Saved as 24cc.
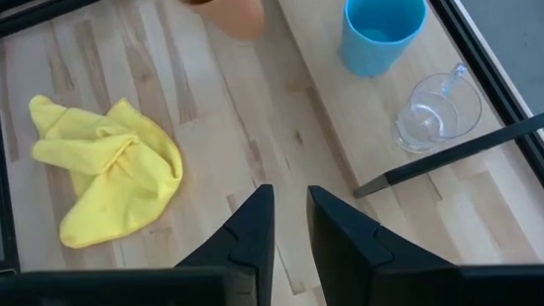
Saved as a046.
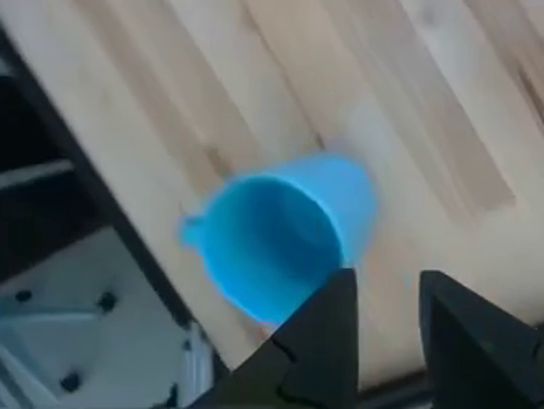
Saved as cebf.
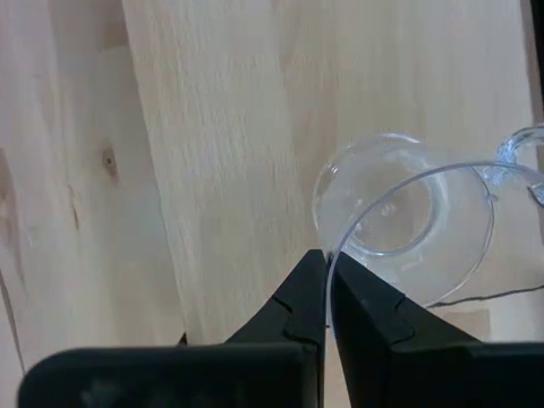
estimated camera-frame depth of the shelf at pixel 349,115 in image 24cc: 42.9 cm
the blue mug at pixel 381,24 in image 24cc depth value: 42.9 cm
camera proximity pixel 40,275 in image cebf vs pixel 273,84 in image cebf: pixel 273,84 in image cebf
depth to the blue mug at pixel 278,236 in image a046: 36.9 cm
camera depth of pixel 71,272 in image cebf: 24.1 cm
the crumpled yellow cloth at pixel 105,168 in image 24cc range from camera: 46.0 cm
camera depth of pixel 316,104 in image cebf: 18.2 cm
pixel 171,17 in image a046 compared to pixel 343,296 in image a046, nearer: pixel 343,296 in image a046
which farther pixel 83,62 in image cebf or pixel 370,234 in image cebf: pixel 83,62 in image cebf
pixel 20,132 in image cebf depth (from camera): 23.4 cm
